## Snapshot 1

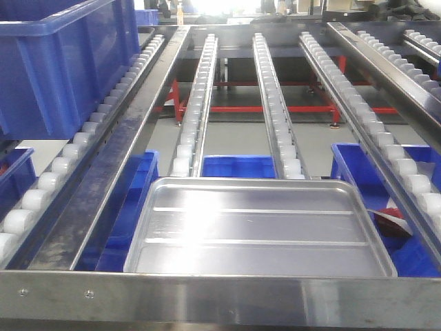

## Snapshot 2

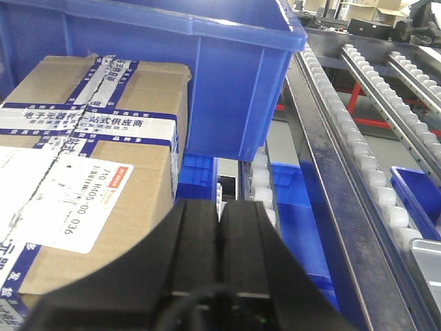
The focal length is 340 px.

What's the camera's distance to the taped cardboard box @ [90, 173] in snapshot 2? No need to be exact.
27 cm.
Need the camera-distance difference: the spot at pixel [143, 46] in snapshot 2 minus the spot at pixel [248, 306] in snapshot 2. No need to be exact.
31 cm.
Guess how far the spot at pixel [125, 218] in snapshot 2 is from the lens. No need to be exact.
24 cm.
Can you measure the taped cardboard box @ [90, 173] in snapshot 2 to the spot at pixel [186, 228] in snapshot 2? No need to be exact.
19 cm.
